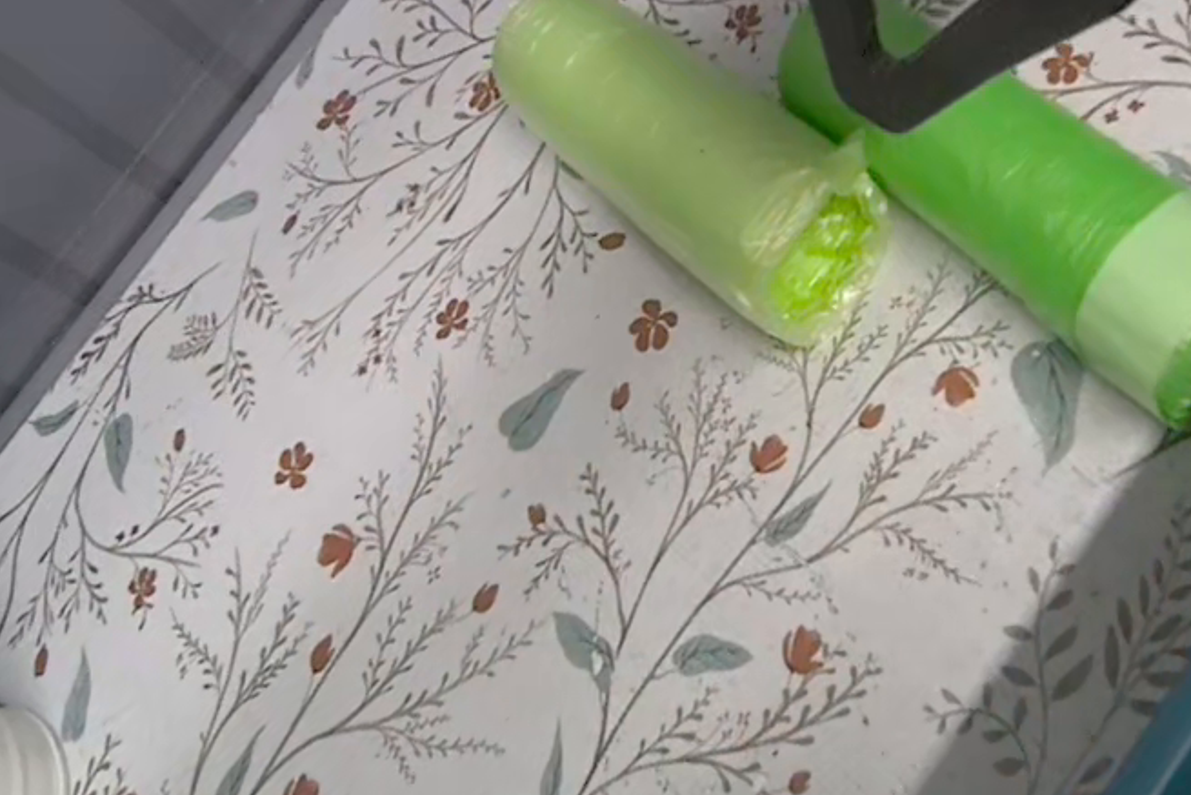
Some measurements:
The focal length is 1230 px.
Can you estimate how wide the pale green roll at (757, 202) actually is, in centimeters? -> roughly 4.8 cm
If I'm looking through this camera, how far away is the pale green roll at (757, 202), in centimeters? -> roughly 32.0 cm
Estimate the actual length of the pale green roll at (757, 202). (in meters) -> roughly 0.139 m
